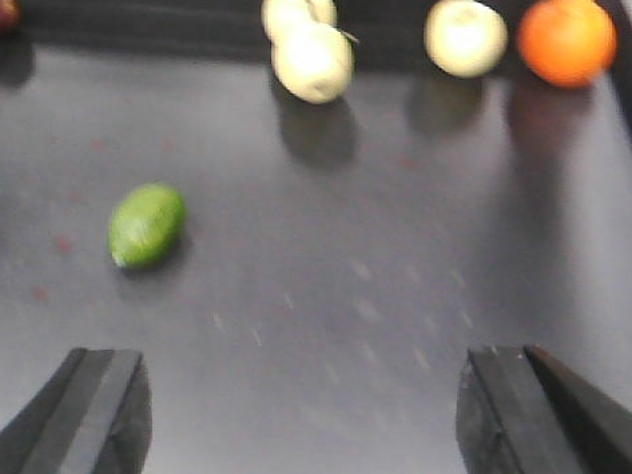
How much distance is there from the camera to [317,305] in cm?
54.8

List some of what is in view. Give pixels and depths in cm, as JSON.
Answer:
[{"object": "green fruit", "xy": [147, 224], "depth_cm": 54.7}]

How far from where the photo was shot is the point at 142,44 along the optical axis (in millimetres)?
816

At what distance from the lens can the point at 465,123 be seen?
721 millimetres

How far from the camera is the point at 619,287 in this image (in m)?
0.567

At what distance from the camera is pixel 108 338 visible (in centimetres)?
52.0

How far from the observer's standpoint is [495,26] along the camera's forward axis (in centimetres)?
74.2

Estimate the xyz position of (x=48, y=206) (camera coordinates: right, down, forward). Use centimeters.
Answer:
(-25.1, -2.9, 61.9)

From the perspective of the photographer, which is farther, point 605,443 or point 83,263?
point 83,263

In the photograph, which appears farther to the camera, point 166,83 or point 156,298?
point 166,83

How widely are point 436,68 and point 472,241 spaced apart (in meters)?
0.281

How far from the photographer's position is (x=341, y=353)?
20.37 inches

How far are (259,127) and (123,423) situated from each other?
0.629m

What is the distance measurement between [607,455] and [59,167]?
0.649m

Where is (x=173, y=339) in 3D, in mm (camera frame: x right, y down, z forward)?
(-112, 81, 521)

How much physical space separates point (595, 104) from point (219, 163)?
423 millimetres

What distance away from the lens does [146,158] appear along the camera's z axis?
2.202 ft

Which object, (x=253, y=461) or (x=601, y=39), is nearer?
(x=253, y=461)
